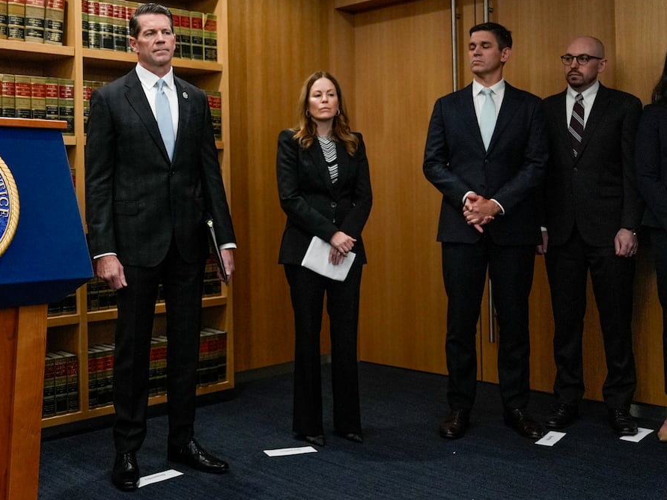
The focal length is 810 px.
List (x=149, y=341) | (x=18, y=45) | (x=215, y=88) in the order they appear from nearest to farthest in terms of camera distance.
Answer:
(x=149, y=341)
(x=18, y=45)
(x=215, y=88)

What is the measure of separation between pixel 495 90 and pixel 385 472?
174cm

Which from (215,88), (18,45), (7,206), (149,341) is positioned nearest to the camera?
(7,206)

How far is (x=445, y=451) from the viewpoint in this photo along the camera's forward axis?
11.5 ft

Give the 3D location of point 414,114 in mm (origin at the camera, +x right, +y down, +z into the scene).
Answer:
(503, -860, 5178)

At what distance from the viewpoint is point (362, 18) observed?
17.9ft

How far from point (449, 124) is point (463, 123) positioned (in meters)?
0.07

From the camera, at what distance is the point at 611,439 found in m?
3.72

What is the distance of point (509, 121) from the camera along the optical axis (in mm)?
3672

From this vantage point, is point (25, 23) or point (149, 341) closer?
point (149, 341)

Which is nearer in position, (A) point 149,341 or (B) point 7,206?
(B) point 7,206

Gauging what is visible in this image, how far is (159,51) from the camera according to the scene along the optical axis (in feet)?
9.51

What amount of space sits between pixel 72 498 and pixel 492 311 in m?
2.82

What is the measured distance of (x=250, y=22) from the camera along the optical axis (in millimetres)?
4861

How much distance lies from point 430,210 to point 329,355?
3.91 ft

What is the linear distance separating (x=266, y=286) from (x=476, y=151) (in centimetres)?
183

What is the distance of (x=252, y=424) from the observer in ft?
12.8

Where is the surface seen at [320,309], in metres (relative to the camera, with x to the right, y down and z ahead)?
(-0.06, 0.25, 3.56)

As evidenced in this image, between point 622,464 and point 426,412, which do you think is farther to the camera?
point 426,412

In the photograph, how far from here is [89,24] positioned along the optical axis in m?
3.85

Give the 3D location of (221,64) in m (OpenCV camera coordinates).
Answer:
(-0.61, -1.02, 4.37)

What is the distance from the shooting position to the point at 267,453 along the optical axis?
341cm

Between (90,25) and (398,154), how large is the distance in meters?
2.20
